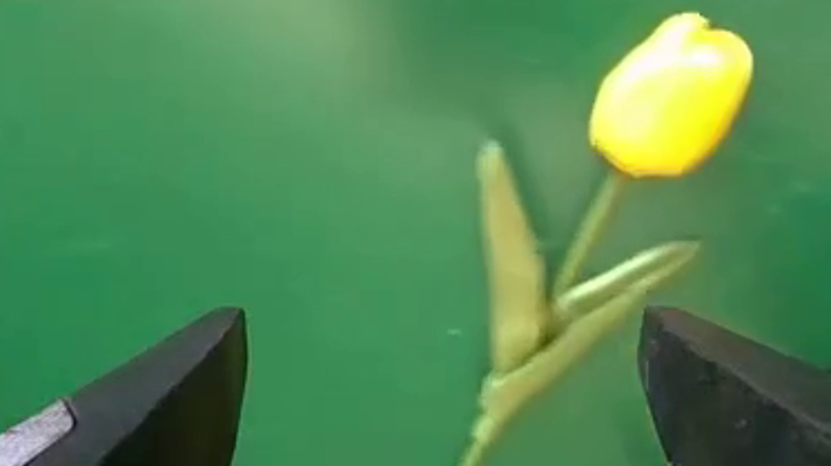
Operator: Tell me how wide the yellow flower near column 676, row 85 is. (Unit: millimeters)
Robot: 47 millimeters
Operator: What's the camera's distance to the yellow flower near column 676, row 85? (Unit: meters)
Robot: 0.197 meters
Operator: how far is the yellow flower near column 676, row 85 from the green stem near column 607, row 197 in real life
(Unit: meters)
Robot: 0.054 meters
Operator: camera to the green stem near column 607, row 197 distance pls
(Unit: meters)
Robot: 0.242 meters
